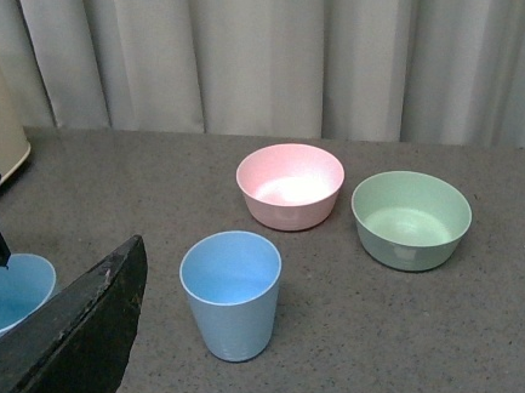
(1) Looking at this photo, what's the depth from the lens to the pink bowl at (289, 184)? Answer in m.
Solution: Approximately 0.585 m.
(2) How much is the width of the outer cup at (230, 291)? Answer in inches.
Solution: Approximately 2.8 in.
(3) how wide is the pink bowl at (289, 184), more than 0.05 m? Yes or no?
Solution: Yes.
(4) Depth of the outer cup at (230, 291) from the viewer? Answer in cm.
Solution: Approximately 41.7 cm.
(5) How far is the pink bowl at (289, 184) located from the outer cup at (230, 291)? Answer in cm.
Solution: Approximately 19.1 cm.
